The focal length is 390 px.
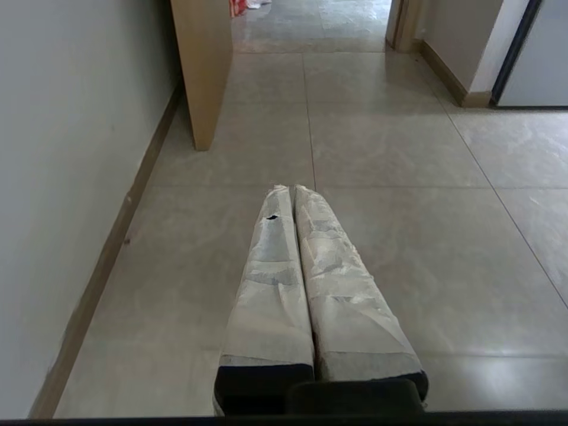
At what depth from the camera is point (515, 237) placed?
120.5cm

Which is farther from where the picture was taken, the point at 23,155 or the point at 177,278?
the point at 177,278

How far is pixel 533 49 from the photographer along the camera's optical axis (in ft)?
5.24

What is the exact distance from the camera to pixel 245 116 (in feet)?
5.63

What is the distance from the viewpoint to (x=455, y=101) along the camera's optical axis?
1837 millimetres

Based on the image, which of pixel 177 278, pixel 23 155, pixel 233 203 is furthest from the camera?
pixel 233 203

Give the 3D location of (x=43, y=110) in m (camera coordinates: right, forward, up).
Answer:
(-0.494, 0.757, 0.210)

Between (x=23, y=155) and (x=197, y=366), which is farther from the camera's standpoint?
(x=197, y=366)

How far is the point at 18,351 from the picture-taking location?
689 millimetres

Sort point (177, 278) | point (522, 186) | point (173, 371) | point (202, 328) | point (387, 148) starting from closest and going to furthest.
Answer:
point (173, 371) → point (202, 328) → point (177, 278) → point (522, 186) → point (387, 148)

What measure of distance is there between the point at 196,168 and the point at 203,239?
0.37m

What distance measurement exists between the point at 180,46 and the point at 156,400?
3.410 feet

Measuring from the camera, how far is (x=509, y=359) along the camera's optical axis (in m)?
0.92

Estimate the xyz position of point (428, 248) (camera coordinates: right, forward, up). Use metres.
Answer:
(0.420, 1.163, -0.105)

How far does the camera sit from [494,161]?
4.902ft

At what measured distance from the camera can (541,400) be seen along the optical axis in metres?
0.84

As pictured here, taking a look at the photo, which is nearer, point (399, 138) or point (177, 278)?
point (177, 278)

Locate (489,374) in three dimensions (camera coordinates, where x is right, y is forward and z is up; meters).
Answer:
(0.458, 0.886, -0.363)

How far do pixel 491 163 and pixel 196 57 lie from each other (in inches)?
44.58

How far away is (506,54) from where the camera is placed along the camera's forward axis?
1.65 metres

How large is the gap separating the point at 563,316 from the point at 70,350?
120.7 cm

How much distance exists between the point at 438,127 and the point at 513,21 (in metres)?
0.47

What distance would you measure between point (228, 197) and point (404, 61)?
1441mm
